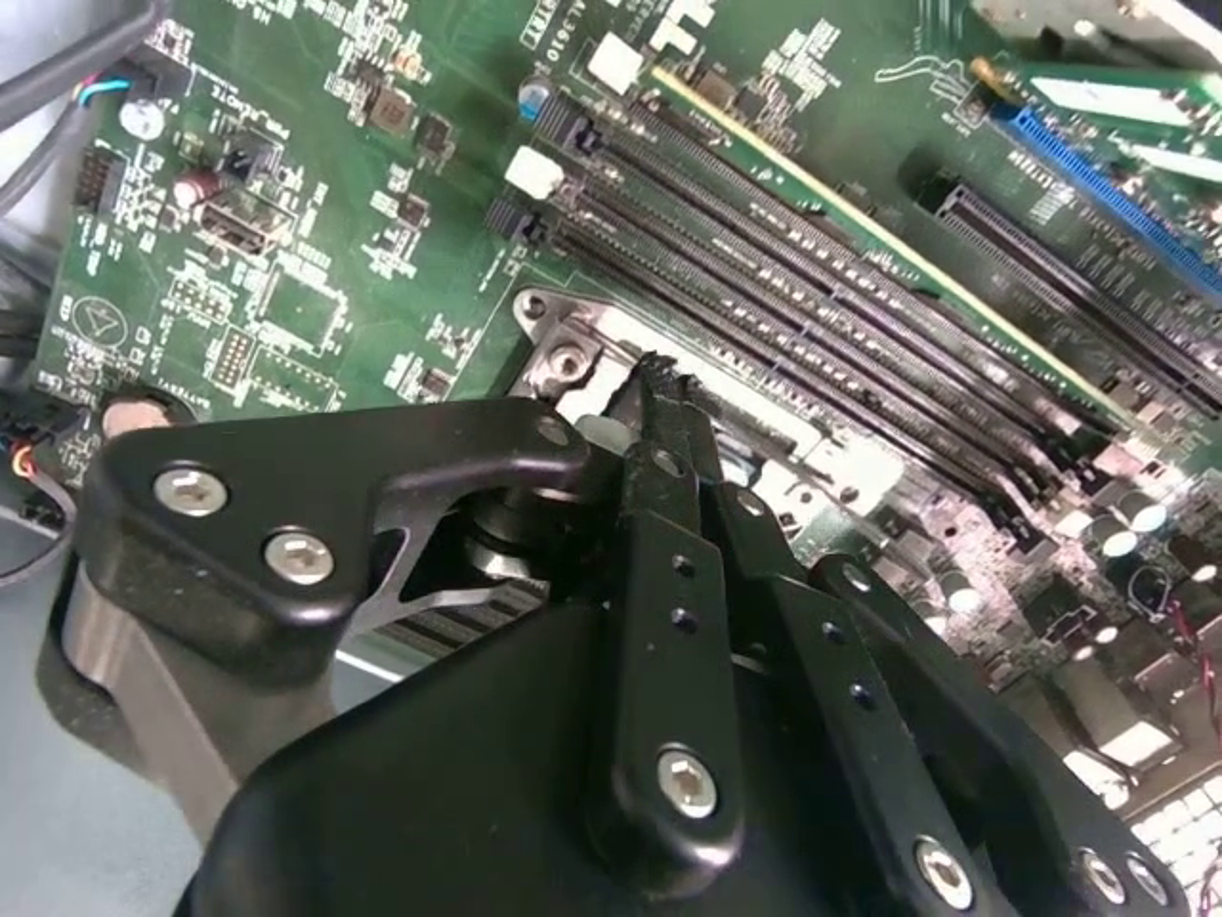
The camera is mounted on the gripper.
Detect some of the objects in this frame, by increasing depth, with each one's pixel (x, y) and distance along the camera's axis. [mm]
- blue expansion slot: [1022, 125]; 141 mm
- black RAM slot: [961, 209]; 150 mm
- black RAM slot: [802, 234]; 160 mm
- black RAM slot: [592, 247]; 161 mm
- green expansion card: [337, 205]; 161 mm
- green motherboard: [302, 228]; 164 mm
- black RAM slot: [722, 279]; 166 mm
- black RAM slot: [993, 409]; 179 mm

